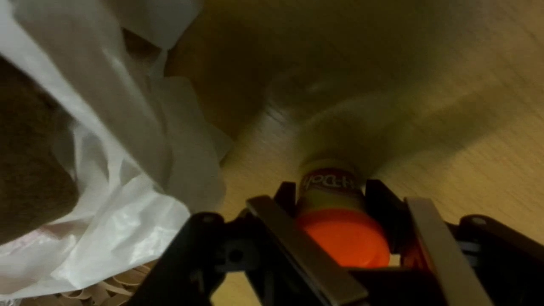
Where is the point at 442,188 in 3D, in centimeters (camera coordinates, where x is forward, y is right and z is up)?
(18.1, 9.8, -2.0)

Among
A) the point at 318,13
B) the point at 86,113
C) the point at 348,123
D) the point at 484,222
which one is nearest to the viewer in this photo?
the point at 86,113

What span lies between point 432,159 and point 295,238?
0.365 ft

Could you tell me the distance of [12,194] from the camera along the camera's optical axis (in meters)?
0.128

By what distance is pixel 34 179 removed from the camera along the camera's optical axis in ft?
0.441

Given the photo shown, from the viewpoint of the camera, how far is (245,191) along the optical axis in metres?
0.214

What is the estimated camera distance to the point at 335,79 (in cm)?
15.8

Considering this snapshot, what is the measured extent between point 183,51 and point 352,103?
94 millimetres

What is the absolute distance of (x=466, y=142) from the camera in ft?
0.533

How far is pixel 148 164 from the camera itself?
9.7 centimetres

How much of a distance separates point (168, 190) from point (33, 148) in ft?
0.238

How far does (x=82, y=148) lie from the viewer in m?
0.155

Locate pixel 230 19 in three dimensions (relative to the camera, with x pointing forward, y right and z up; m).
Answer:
(0.152, -0.021, 0.066)

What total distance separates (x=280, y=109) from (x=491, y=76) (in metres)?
0.101

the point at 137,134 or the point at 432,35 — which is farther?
the point at 432,35

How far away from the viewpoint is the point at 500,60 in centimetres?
13.8

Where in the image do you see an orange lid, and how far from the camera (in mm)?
[346,237], 122 mm

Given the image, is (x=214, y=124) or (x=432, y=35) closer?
(x=432, y=35)

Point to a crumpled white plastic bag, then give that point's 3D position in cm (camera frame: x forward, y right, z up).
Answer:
(123,204), at (15.1, -7.3, -2.4)
